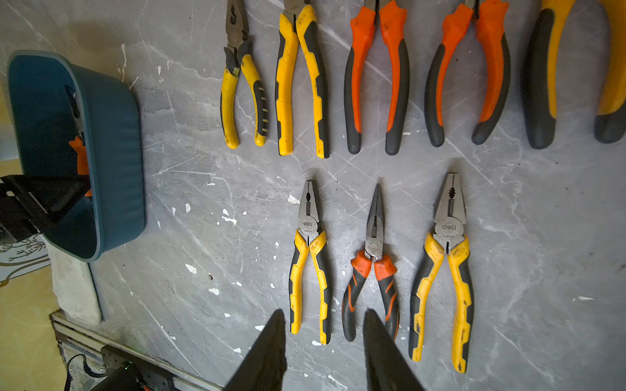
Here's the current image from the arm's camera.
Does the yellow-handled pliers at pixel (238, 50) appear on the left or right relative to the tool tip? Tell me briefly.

Left.

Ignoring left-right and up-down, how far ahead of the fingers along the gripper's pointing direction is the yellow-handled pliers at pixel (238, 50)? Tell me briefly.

0.201 meters along the approach axis.

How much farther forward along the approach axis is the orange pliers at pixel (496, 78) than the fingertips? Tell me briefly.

Approx. 0.114 meters.

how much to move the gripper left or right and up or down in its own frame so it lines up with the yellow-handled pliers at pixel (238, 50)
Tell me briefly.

You'd move 0.086 meters to the left and 0.112 meters up.

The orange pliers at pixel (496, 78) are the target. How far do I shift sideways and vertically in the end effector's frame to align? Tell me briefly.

Shift 0.124 meters to the right and 0.089 meters up.

